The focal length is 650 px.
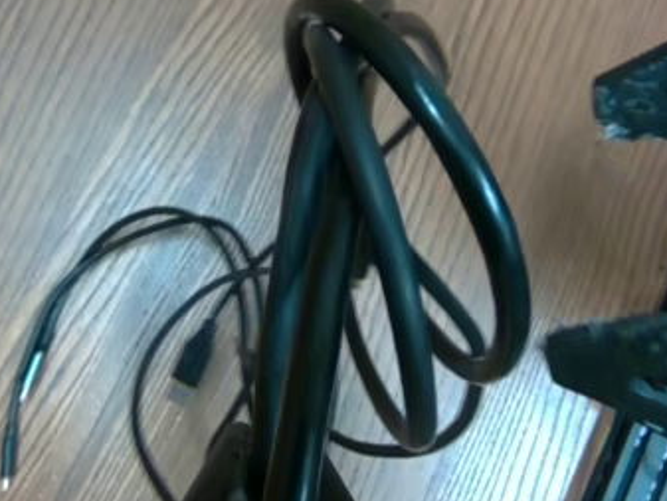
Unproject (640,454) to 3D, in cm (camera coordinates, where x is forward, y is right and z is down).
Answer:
(41.9, 19.0, 12.7)

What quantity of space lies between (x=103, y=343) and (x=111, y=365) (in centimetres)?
1.4

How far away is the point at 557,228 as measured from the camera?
1.449 ft

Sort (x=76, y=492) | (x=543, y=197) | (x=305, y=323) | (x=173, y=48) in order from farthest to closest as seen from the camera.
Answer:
(x=543, y=197), (x=173, y=48), (x=76, y=492), (x=305, y=323)

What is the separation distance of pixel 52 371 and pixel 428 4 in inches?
13.44

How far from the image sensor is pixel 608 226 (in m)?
0.448

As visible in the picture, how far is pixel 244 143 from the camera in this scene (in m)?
0.410

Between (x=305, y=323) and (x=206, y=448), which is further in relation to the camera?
(x=206, y=448)

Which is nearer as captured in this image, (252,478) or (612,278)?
(252,478)

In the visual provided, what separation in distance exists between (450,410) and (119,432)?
20.5 centimetres

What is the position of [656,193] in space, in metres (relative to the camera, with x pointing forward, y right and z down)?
(0.456, 0.220, -0.040)

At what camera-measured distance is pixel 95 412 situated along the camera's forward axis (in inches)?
14.97

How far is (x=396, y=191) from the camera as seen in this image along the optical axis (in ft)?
1.395

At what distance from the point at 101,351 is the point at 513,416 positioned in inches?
10.34

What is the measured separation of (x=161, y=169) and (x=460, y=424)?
24.9cm

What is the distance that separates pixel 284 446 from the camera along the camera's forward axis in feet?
0.242

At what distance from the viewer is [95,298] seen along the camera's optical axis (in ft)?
1.265

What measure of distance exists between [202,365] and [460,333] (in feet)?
0.539

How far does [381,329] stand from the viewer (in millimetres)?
415

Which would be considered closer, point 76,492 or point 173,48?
point 76,492

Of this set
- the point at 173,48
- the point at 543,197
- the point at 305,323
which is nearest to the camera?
the point at 305,323

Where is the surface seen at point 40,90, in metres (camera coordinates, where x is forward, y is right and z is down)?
(0.390, -0.186, -0.101)

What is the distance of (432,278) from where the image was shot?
1.386ft
